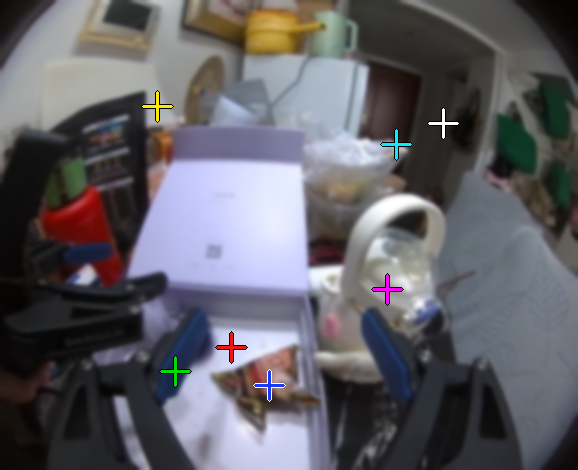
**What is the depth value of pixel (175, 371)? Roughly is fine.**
0.07 m

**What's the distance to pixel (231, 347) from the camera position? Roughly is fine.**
0.24 m

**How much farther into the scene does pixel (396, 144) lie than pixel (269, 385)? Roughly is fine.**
0.15 m

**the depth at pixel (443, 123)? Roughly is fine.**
1.89 m

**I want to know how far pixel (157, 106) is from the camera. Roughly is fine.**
0.41 m

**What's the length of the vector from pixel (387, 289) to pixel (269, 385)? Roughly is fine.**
0.12 m

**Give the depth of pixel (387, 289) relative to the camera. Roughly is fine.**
0.14 m

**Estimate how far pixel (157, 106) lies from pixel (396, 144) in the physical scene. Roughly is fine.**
0.55 m

